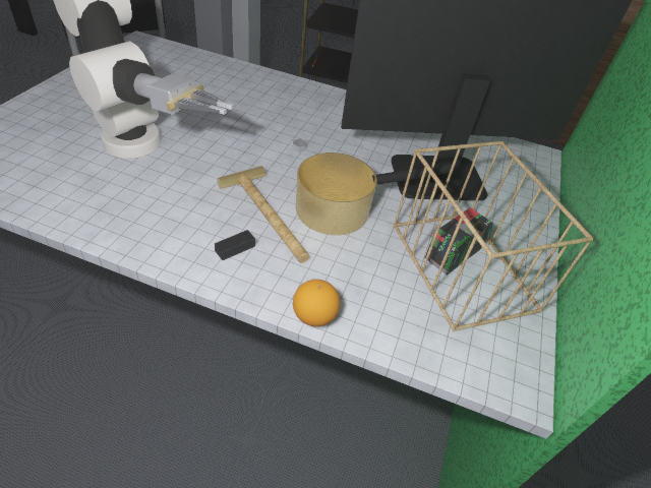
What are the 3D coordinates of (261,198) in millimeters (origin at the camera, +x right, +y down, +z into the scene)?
(-138, -98, 1047)

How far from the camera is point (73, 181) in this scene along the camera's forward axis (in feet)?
3.474

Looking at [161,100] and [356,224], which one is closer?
[161,100]

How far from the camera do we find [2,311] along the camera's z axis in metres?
1.755

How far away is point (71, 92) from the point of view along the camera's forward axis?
1309 millimetres

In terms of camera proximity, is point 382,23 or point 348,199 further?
point 348,199

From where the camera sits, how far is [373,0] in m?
0.889

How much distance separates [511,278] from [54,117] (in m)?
1.160

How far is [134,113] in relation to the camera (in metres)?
1.079

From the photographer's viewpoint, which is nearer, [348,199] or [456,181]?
[348,199]

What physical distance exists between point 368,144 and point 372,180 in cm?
26.9

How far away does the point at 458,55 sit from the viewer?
0.979 meters

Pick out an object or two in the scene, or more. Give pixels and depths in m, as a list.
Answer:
- box (460, 241): 0.939 m
- hammer (264, 207): 1.030 m
- pot (342, 186): 1.134 m
- block (234, 245): 0.941 m

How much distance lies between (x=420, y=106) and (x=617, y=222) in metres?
0.459

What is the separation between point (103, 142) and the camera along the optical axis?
1.126 m

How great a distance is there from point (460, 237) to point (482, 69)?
1.185 feet

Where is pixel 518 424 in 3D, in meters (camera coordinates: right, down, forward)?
(0.316, 0.296, 0.789)

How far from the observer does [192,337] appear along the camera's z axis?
176.6 centimetres
